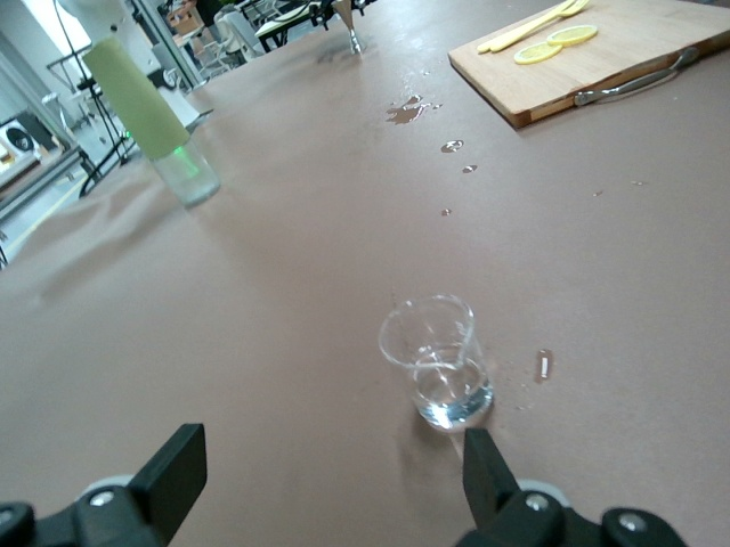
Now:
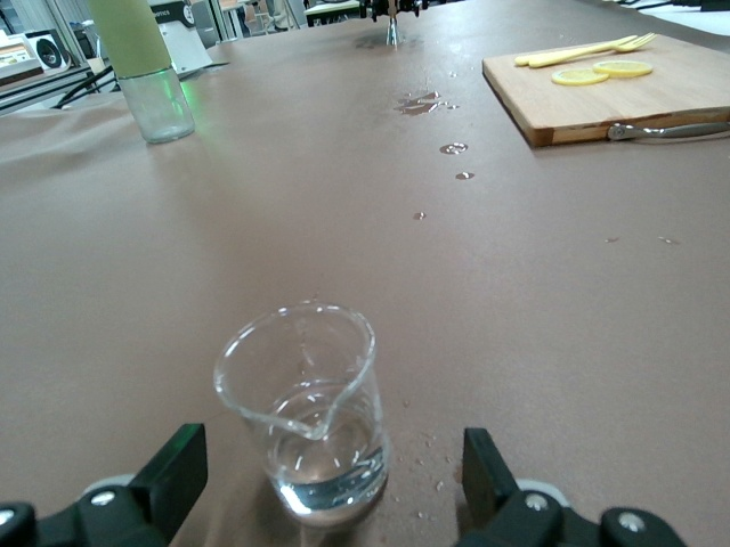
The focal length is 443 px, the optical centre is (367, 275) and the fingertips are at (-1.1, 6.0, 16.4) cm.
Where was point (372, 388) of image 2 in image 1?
[474, 340]
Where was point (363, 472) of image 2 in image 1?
[478, 392]
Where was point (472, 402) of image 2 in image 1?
[531, 334]
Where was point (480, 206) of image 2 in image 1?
[491, 192]
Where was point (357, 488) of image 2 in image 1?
[477, 403]
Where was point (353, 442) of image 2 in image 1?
[463, 379]
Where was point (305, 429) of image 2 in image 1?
[447, 365]
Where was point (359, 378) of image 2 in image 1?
[469, 335]
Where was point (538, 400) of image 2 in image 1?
[574, 320]
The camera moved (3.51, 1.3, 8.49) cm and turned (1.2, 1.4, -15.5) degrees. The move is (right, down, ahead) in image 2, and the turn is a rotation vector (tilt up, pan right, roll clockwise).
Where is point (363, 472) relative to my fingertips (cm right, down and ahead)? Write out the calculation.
In image 1: (478, 392)
Lens distortion: small
Corrected for the turn = (478, 392) rotated by (-1.2, -1.4, 15.5) degrees = (431, 425)
Shift in x = 431 − 363 = 68 px
Pixels from centre = 431 − 367 = 64 px
Depth = (focal length × move right − pixels from centre × move ahead) ÷ shift = (443 × 3.51 − 64 × 8.49) ÷ 68 = (1554.93 − 543.36) ÷ 68 = 1011.57 ÷ 68 = 14.9 cm
Right of the camera = (x − centre x) × depth ÷ focal length = (363 − 367) × 14.9 ÷ 443 = -0.1 cm
Down from the camera = (y − centre y) × depth ÷ focal length = (472 − 275) × 14.9 ÷ 443 = 6.6 cm
From the fingertips = (right, down, depth) − fingertips = (-0.1, 6.6, 14.9) − (-1.1, 6.0, 16.4) = (1.0, 0.6, -1.5) cm
Would closing now pinch that exact spot? yes
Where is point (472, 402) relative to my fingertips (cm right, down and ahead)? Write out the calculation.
In image 1: (531, 334)
Lens distortion: small
Corrected for the turn = (531, 334) rotated by (-1.2, -1.4, 15.5) degrees = (497, 383)
Shift in x = 497 − 472 = 25 px
Pixels from centre = 497 − 367 = 130 px
Depth = (focal length × move right − pixels from centre × move ahead) ÷ shift = (443 × 3.51 − 130 × 8.49) ÷ 25 = (1554.93 − 1103.7) ÷ 25 = 451.23 ÷ 25 = 18.0 cm
Right of the camera = (x − centre x) × depth ÷ focal length = (472 − 367) × 18.0 ÷ 443 = 4.3 cm
Down from the camera = (y − centre y) × depth ÷ focal length = (402 − 275) × 18.0 ÷ 443 = 5.2 cm
From the fingertips = (right, down, depth) − fingertips = (4.3, 5.2, 18.0) − (-1.1, 6.0, 16.4) = (5.4, -0.8, 1.6) cm
Would closing now pinch that exact spot? no
